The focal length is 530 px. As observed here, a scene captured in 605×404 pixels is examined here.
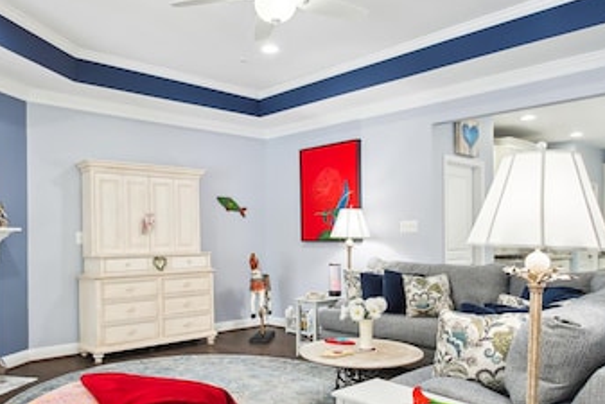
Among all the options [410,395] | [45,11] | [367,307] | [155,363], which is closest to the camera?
[410,395]

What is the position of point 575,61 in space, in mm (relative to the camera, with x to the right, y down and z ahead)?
(2118, -1083, 4365)

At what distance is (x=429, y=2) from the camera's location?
13.3ft

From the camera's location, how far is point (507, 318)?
2.41 metres

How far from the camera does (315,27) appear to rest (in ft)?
14.7

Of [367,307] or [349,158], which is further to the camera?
[349,158]

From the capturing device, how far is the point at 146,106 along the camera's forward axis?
220 inches

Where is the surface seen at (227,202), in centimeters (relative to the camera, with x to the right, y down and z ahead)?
(-92, 1, 630)

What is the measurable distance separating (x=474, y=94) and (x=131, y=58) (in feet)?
10.6

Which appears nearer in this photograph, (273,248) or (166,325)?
(166,325)

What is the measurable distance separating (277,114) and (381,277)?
2470 millimetres

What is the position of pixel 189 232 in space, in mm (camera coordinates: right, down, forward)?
(-1251, 342, 5697)

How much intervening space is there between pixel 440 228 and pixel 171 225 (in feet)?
9.04

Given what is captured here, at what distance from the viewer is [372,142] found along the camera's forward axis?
5803 mm

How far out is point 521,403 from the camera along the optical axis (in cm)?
203

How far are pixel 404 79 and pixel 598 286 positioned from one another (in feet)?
7.80

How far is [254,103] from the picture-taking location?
6415 millimetres

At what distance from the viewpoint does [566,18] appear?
394 cm

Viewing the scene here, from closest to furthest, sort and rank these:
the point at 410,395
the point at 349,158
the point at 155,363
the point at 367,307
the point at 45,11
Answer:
the point at 410,395 < the point at 367,307 < the point at 45,11 < the point at 155,363 < the point at 349,158

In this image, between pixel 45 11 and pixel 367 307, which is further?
pixel 45 11

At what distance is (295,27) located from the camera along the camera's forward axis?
4.48 m

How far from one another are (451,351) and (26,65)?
380cm

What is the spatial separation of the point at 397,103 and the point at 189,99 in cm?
220
